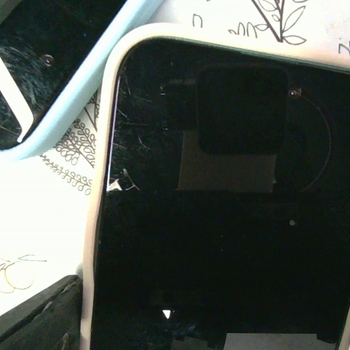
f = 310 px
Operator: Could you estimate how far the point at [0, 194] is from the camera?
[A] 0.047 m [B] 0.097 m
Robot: B
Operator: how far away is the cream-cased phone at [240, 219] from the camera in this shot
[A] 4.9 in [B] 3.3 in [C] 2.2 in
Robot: B
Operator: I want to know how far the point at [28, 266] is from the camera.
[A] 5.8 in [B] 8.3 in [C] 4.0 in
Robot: C
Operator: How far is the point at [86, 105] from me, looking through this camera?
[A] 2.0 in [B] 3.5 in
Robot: B
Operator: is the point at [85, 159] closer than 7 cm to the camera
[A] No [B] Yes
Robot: A
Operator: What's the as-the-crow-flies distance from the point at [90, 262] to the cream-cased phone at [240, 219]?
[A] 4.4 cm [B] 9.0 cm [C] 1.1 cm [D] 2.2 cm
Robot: A
